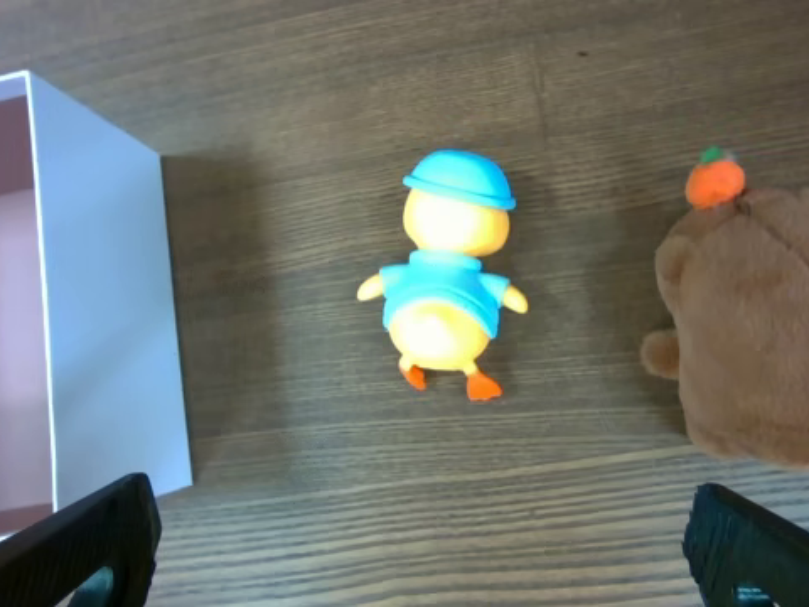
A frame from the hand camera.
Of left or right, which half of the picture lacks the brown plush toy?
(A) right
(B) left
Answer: (B)
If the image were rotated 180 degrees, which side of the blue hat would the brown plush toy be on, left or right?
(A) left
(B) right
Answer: (A)
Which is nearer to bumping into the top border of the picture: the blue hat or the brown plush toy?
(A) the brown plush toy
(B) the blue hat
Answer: (B)
